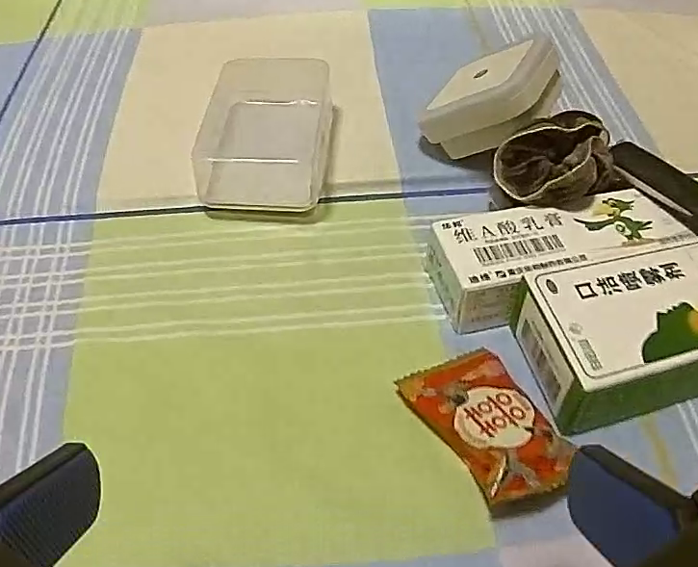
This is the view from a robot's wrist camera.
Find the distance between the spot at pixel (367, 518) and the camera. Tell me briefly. Around 23.1 centimetres.
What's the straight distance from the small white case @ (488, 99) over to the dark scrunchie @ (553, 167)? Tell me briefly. About 4.2 centimetres, straight-line.
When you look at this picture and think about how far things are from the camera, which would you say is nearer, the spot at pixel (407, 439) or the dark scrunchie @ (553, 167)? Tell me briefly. Going with the spot at pixel (407, 439).
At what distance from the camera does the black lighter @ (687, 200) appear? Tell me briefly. Approximately 28.9 centimetres.
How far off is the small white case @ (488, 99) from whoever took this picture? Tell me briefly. About 31.0 centimetres from the camera.
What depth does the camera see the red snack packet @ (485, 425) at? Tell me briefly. It's 23.6 centimetres away.
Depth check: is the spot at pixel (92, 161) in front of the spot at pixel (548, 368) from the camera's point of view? Nope.
